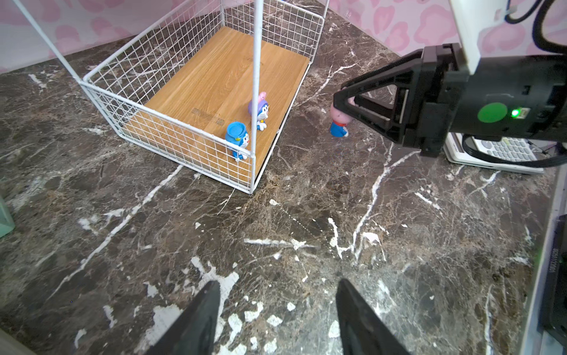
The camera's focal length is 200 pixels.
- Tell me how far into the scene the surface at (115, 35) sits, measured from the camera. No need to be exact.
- 0.39 metres.
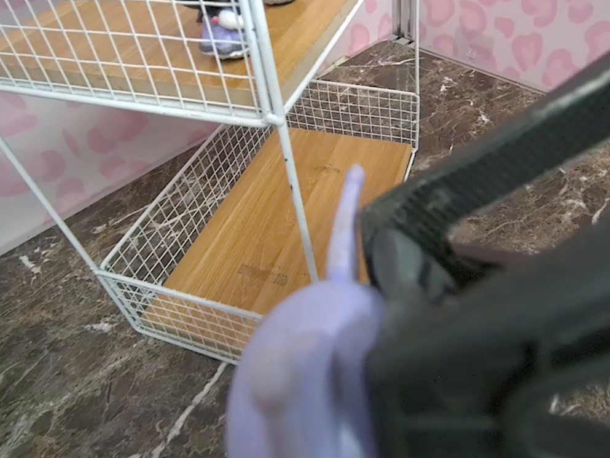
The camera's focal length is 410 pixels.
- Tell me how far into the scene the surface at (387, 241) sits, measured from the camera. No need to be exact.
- 0.07 metres.
